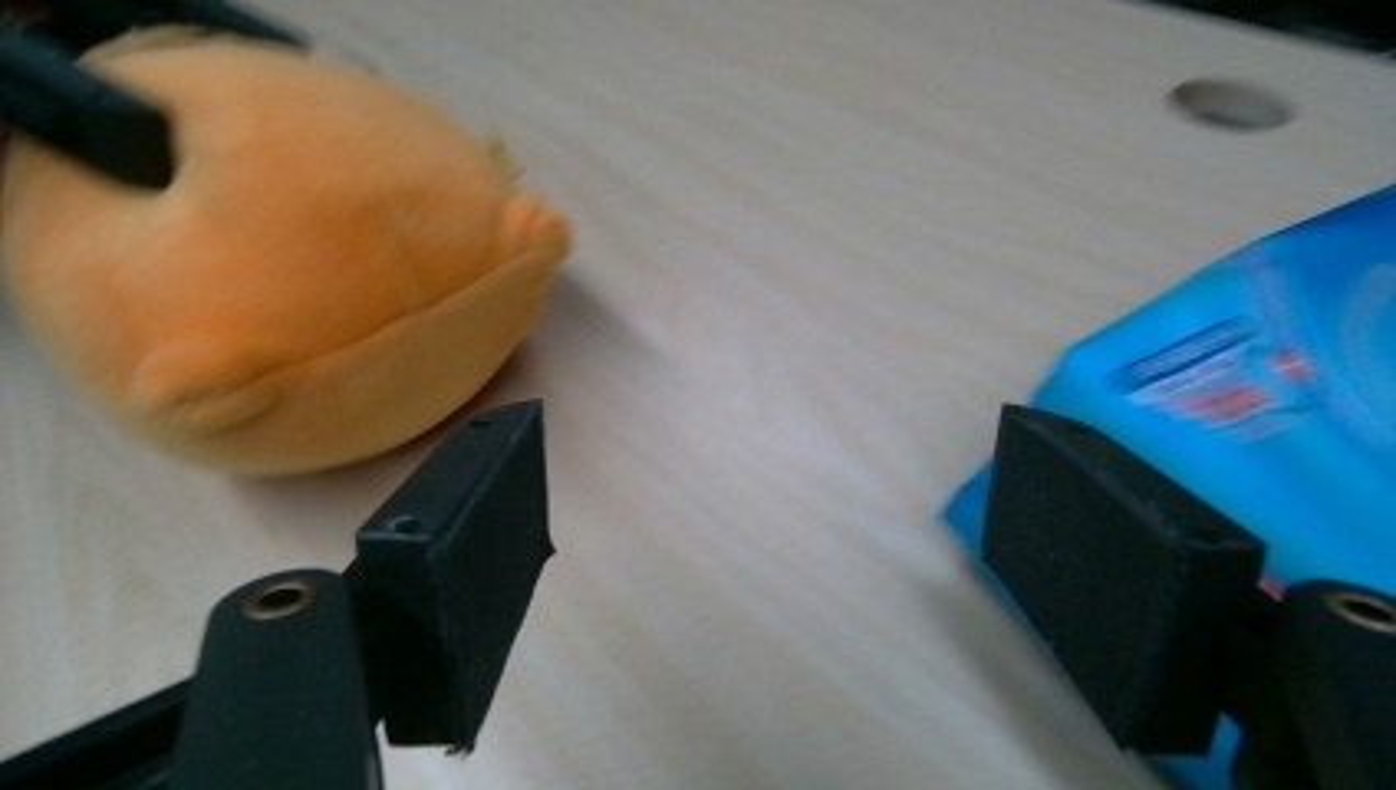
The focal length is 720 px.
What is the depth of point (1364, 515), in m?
0.116
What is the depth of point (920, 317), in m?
0.243
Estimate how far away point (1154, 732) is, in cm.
6.9
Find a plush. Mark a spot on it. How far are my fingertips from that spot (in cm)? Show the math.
Where the fingertips would meet: pixel (753, 436), depth ≈ 11.2 cm
Plush: pixel (288, 304), depth ≈ 16.1 cm
Ahead = object depth - fingertip depth = 16.1 - 11.2 = 4.9 cm
Right of the fingertips ≈ -10.1 cm
Down from the fingertips ≈ -2.7 cm
Straight-line distance = √(ahead² + right² + down²) = √(4.9² + (-10.1)² + (-2.7)²) = 11.5 cm
